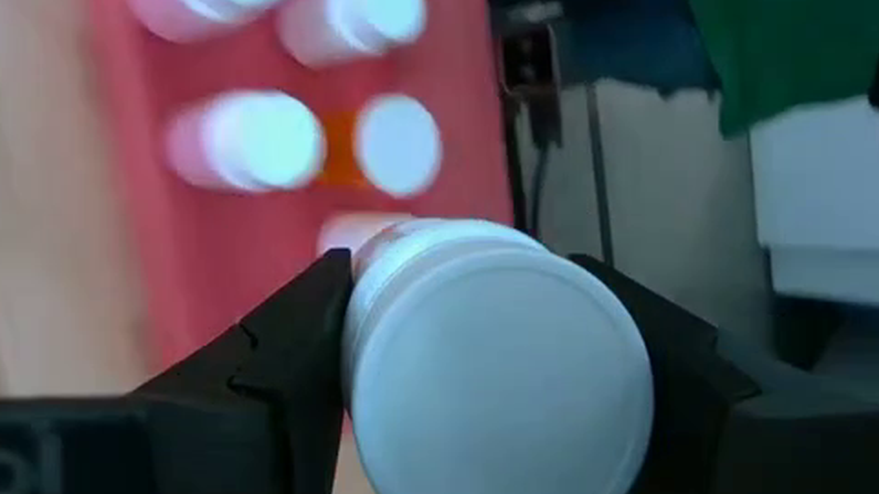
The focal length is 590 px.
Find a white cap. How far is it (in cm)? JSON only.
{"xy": [397, 132], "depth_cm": 27.5}
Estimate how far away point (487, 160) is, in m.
0.34
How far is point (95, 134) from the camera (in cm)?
25.0
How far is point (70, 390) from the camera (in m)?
0.24
